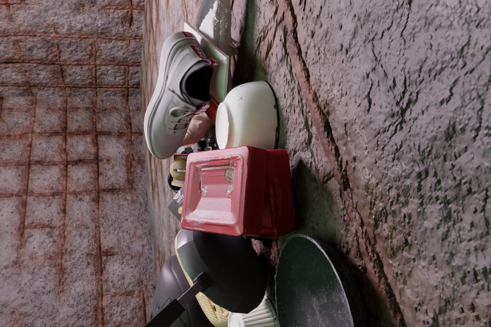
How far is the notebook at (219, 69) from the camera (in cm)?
82.4
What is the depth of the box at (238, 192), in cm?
62.2
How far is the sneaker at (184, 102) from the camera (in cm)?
80.4
